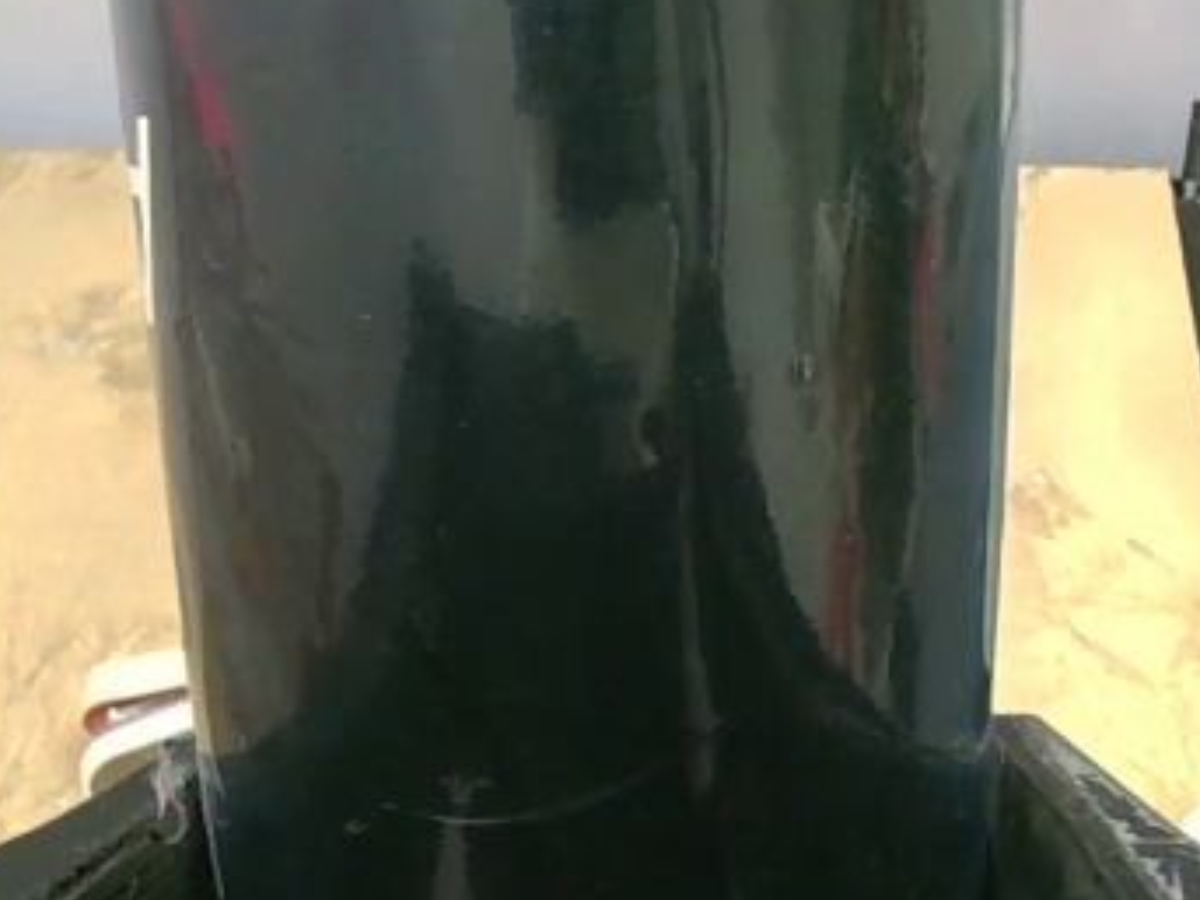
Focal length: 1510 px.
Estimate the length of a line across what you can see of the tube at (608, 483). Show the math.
True size ≈ 5.7 cm
Edge pixels: (173, 483), (998, 483)
Apparent size = 998 − 173 = 825 px
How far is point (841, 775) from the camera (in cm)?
10.1
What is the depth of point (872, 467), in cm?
9.6
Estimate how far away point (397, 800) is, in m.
0.098
